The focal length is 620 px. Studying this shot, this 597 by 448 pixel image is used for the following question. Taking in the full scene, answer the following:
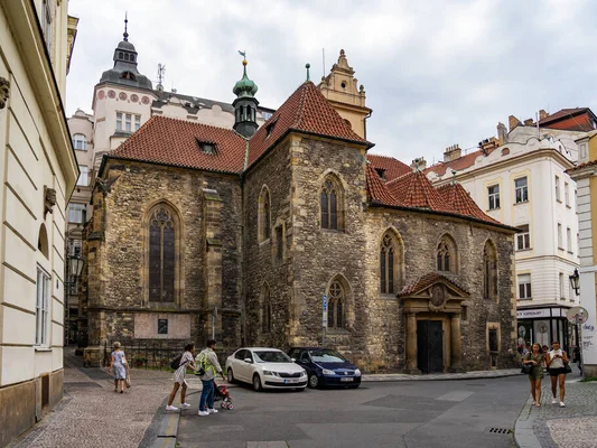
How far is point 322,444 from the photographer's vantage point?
10.00 m

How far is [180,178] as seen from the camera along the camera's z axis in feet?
99.6

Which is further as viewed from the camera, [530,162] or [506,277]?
[530,162]

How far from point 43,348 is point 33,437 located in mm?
2587

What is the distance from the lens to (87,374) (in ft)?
75.6

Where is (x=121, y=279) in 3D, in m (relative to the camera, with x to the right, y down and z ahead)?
(-8.07, 2.53, 28.36)

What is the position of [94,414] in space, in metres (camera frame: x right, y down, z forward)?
(-4.12, 3.86, 12.57)

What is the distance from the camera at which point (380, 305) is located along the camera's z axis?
2742cm

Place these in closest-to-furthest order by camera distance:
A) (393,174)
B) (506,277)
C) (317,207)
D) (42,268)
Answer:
(42,268)
(317,207)
(506,277)
(393,174)

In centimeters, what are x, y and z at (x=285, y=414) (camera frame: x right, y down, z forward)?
(-29, 415, 1355)

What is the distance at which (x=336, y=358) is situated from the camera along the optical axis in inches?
846

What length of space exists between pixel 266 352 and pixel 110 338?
10.3 metres

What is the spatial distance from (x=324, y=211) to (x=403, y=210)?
424cm

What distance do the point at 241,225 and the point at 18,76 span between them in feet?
75.1

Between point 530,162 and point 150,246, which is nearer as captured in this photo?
point 150,246

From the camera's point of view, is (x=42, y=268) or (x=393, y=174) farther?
(x=393, y=174)

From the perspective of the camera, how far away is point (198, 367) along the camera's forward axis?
44.7 ft

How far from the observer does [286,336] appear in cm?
2506

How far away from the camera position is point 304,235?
25.8 meters

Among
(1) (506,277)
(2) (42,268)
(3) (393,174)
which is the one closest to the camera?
(2) (42,268)

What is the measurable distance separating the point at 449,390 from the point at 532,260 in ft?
81.2

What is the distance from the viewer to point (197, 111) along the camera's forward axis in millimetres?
56303

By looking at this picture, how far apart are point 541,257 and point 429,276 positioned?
1617 centimetres
